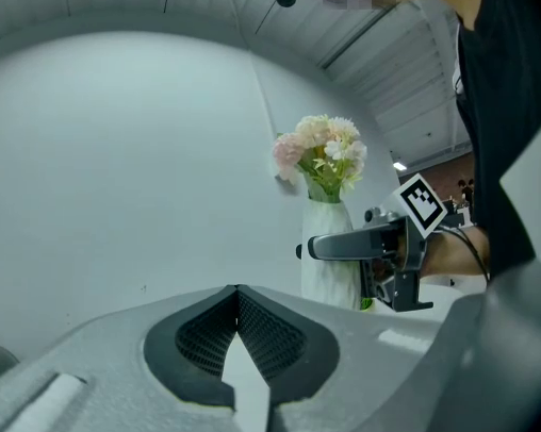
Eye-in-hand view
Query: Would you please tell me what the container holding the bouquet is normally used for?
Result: It is a vase, normally used for holding and displaying flowers.
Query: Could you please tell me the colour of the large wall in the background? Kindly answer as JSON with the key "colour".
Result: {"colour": "white"}
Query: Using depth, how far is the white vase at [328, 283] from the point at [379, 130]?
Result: Looks like 90.8 in.
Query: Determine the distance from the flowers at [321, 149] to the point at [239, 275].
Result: 15.6 in
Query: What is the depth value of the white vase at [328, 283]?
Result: 7.1 in.
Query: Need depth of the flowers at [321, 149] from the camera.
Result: Somewhere near 7.4 in.
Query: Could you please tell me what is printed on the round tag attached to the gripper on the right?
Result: The tag is square, with a black-and-white marker pattern.
